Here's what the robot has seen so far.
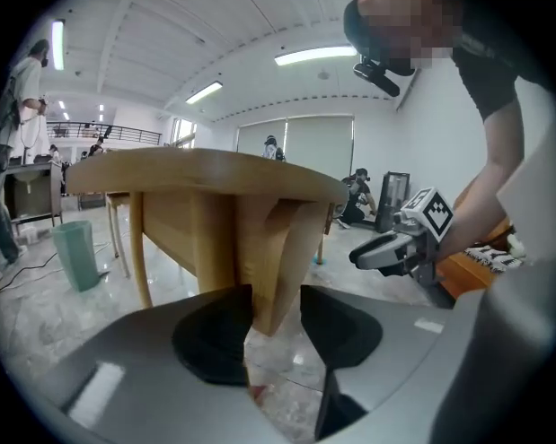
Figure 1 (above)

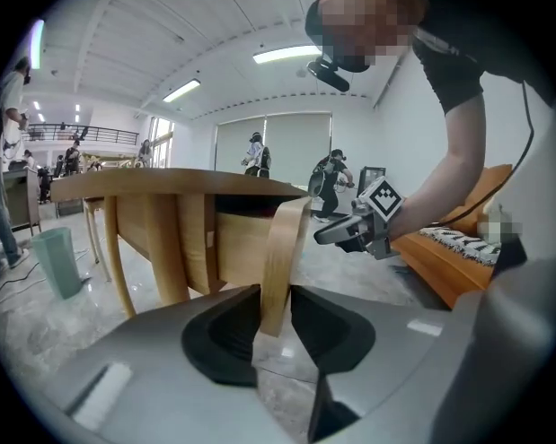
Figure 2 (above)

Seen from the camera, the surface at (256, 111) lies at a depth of 3.17 metres.
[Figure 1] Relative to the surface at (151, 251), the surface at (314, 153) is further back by 2.28 metres.
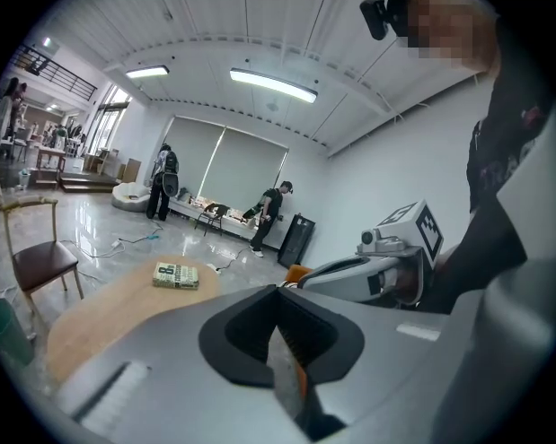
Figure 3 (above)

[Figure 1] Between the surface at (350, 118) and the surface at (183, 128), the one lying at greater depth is the surface at (183, 128).
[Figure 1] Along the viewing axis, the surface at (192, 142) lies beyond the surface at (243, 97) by 2.12 metres.
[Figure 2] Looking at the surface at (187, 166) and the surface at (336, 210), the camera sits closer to the surface at (336, 210).
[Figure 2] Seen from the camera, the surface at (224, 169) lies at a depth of 3.97 metres.
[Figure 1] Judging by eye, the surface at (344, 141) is 2.79 metres from the camera.
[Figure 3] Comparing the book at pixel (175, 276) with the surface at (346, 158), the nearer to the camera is the book at pixel (175, 276).
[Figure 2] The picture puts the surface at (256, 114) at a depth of 3.19 metres.
